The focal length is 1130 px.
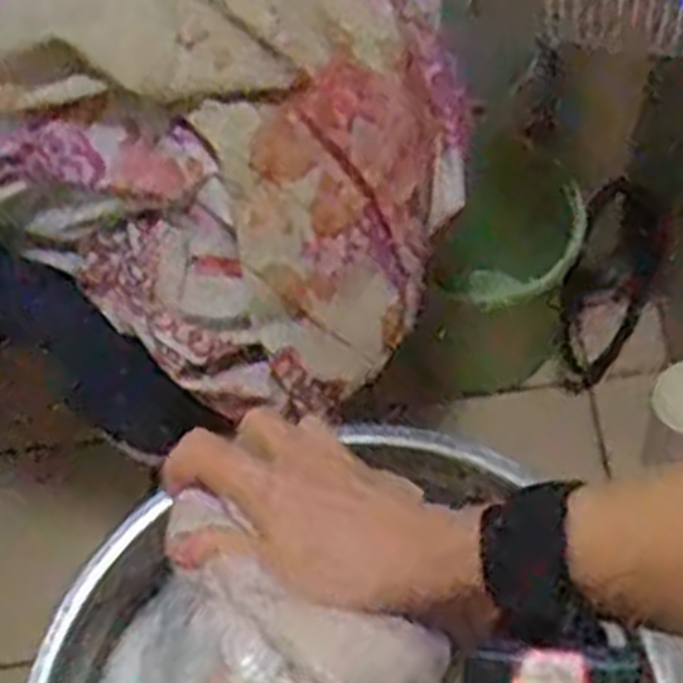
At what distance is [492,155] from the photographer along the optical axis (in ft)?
4.69

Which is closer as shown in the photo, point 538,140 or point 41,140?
point 41,140

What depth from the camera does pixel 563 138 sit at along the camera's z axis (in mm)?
1364

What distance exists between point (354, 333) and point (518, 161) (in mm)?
564

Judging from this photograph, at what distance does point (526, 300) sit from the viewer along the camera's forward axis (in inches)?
62.15

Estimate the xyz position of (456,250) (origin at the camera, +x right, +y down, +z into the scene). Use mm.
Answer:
(158, -124, 1561)

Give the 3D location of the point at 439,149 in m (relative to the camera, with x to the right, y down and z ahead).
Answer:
(0.089, -0.172, 1.026)

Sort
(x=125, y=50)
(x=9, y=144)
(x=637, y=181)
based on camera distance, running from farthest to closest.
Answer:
1. (x=637, y=181)
2. (x=9, y=144)
3. (x=125, y=50)

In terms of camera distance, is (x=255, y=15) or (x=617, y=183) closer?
(x=255, y=15)

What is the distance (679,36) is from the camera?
1.11 m

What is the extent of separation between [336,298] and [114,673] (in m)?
0.34

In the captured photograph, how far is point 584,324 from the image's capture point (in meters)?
1.57

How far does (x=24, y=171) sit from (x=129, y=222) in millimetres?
92

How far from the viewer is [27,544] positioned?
1.68m

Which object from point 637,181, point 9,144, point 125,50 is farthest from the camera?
point 637,181

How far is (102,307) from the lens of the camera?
98.7 cm

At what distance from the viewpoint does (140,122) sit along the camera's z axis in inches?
35.94

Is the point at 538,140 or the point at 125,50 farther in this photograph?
the point at 538,140

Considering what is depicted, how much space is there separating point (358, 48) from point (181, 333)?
269 mm

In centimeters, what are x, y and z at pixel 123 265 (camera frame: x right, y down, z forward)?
(-17.9, -6.2, 97.0)

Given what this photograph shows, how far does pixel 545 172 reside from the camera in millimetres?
1418

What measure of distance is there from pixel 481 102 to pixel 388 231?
0.50 metres

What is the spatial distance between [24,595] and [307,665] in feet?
4.34
